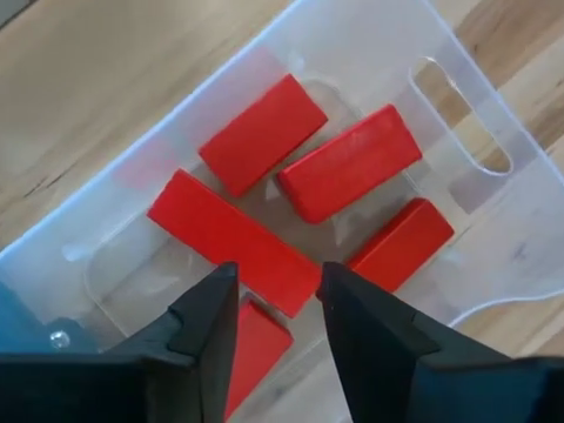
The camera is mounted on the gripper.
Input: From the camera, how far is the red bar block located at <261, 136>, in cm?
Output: 17.8 cm
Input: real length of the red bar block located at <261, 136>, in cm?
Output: 5.6 cm
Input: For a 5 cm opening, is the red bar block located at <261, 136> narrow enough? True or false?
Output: true
